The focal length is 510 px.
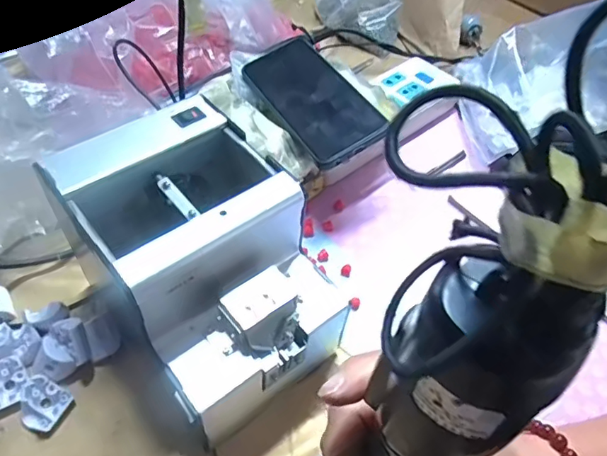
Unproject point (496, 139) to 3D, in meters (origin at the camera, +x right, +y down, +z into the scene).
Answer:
(0.220, -0.100, 0.575)

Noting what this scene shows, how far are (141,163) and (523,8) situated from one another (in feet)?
2.79

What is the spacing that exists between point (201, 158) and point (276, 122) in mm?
146

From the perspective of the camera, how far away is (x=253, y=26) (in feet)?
2.09

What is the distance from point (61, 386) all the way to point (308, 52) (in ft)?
1.29

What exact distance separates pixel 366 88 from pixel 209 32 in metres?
0.22

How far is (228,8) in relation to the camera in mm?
607

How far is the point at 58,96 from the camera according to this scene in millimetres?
442

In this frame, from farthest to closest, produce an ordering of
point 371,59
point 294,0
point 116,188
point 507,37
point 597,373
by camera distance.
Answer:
point 294,0 > point 371,59 > point 507,37 > point 597,373 > point 116,188

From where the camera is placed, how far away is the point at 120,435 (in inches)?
14.17

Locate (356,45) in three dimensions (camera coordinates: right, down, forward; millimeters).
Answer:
(81, -275, 761)

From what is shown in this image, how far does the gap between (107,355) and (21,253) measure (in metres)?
0.14

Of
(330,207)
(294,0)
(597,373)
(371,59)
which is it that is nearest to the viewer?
(597,373)

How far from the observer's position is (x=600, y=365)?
1.357 feet

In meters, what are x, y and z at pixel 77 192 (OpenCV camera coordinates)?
(-0.142, -0.022, 0.317)

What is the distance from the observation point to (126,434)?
361mm

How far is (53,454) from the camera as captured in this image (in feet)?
1.15

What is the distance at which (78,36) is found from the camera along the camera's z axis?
0.51 metres

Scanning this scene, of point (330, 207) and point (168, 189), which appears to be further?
point (330, 207)

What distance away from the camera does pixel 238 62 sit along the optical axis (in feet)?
1.83

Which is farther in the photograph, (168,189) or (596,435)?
(168,189)

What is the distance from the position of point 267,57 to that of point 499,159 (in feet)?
0.92

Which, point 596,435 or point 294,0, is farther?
point 294,0
